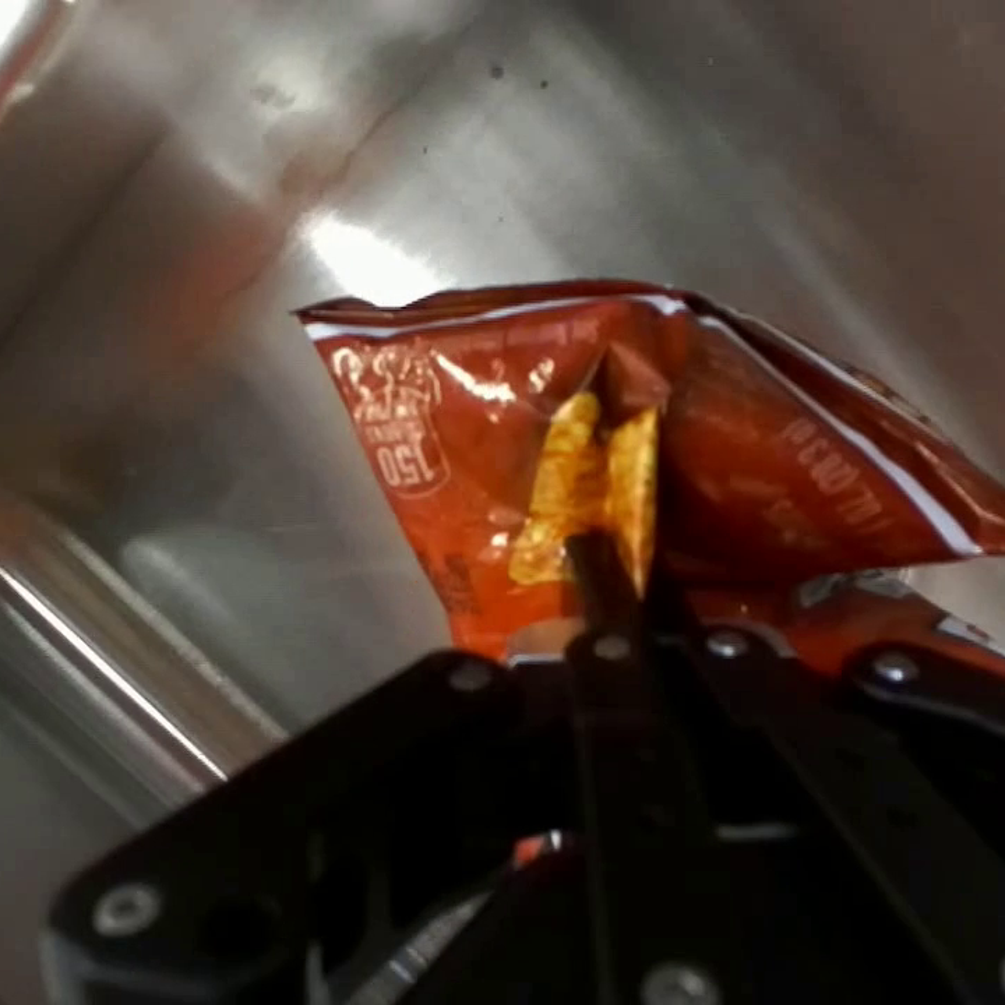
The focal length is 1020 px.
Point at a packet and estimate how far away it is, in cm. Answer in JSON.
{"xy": [575, 406], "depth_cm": 14.9}
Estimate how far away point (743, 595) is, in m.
0.15
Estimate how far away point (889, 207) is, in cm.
22.2
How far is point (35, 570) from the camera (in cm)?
29.7
